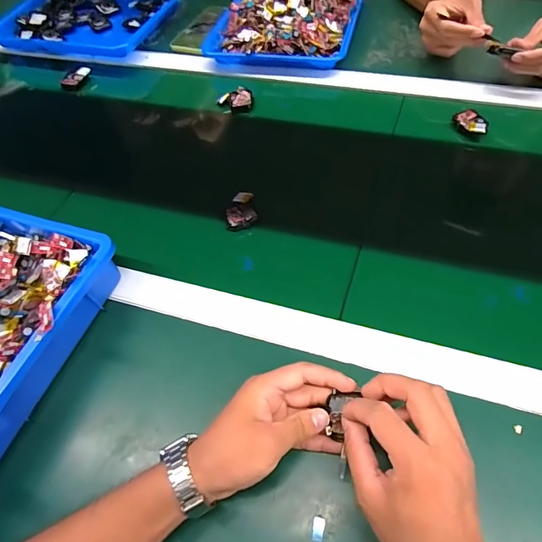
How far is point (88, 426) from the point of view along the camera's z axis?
1.315 feet

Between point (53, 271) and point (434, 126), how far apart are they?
51.4cm

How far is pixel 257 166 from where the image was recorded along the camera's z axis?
118.4 centimetres

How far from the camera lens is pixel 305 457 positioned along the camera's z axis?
0.36 meters

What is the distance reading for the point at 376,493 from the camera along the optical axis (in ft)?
0.89

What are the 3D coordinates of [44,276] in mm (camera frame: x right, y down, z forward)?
(-229, 4, 438)

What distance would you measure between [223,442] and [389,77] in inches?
22.02

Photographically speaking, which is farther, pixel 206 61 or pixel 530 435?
pixel 206 61

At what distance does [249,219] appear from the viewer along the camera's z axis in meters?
0.50

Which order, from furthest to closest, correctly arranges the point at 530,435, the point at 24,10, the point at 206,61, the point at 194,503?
the point at 24,10 > the point at 206,61 > the point at 530,435 > the point at 194,503

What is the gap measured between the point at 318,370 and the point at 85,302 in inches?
9.74

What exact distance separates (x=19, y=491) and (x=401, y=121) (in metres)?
0.61

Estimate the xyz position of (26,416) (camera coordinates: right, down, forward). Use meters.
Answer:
(-0.228, 0.137, 0.408)

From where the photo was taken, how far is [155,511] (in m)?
0.31

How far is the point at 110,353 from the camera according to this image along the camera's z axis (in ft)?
1.44

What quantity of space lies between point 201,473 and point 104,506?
0.237ft

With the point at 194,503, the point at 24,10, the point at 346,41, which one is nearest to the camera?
the point at 194,503

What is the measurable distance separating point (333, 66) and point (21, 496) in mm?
668

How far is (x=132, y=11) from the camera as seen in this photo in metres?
0.82

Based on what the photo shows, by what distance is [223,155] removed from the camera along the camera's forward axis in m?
1.20

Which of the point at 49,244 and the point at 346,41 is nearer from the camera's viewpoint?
the point at 49,244

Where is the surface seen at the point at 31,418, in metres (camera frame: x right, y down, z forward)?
(-0.227, 0.141, 0.413)

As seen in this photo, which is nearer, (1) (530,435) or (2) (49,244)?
(1) (530,435)
